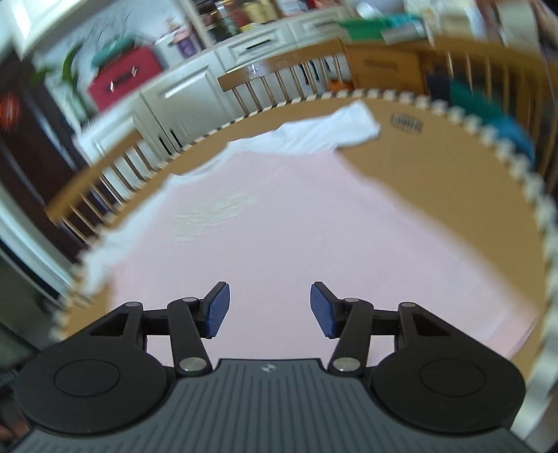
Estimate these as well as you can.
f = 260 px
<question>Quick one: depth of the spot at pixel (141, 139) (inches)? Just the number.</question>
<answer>32.4</answer>
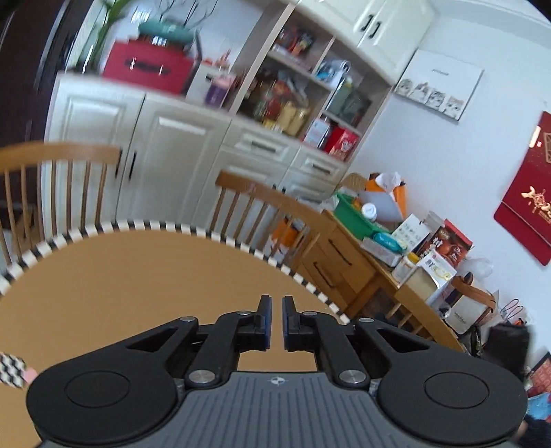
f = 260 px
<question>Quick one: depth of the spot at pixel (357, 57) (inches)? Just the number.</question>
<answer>43.1</answer>
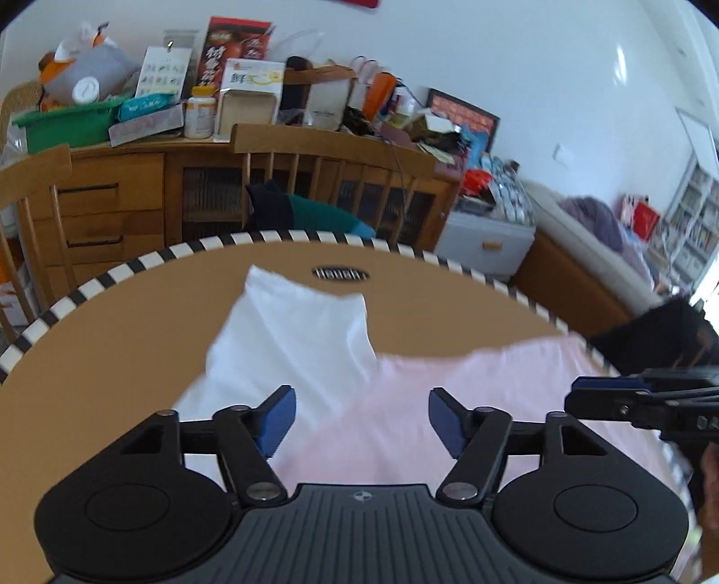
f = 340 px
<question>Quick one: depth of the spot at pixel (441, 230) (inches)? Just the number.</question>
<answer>39.9</answer>
